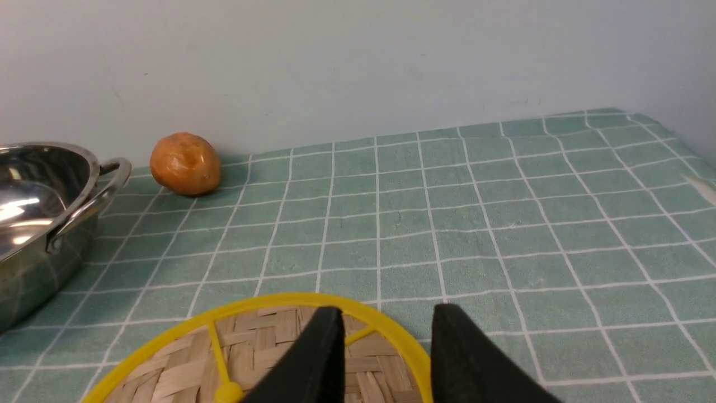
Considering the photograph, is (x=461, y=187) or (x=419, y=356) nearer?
(x=419, y=356)

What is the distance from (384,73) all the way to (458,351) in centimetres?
44.4

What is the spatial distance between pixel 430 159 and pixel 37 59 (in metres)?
0.392

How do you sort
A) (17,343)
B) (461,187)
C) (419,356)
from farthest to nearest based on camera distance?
(461,187), (17,343), (419,356)

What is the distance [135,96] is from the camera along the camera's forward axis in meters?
0.514

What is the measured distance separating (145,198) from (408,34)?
0.988 feet

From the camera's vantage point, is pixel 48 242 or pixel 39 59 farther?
pixel 39 59

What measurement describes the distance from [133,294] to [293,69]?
25.6cm

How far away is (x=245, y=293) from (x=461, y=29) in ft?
1.027

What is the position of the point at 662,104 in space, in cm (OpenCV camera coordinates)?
(30.7, -11.1, 53.4)

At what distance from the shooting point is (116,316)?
0.362 m

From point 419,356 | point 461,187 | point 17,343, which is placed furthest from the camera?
point 461,187

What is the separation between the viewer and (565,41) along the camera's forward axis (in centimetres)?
49.2

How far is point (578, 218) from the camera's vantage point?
0.396m

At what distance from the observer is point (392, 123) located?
538 millimetres

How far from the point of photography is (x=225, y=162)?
0.550 metres

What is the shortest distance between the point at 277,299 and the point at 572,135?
337mm

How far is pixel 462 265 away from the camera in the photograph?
364 millimetres

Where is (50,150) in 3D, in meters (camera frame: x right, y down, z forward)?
(-0.293, -0.055, 0.470)

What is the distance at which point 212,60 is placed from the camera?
0.493 meters

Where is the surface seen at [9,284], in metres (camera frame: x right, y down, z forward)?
(-0.242, 0.049, 0.342)

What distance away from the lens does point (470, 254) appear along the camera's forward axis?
0.373m

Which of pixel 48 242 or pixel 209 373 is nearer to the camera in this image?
pixel 209 373
